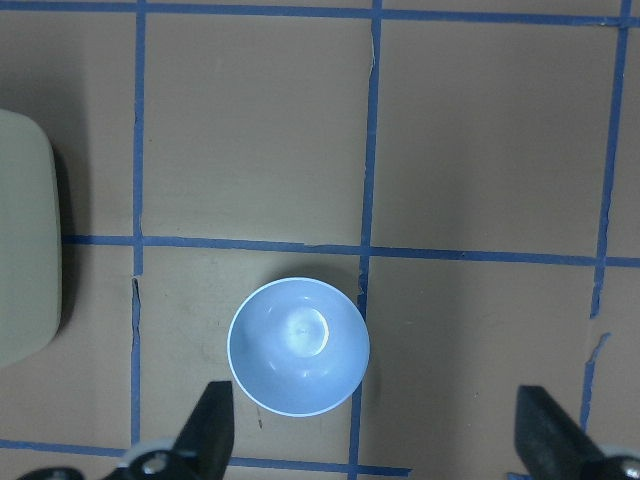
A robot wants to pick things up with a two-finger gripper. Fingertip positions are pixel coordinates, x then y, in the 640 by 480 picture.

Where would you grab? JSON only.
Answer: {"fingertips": [[322, 347], [374, 365]]}

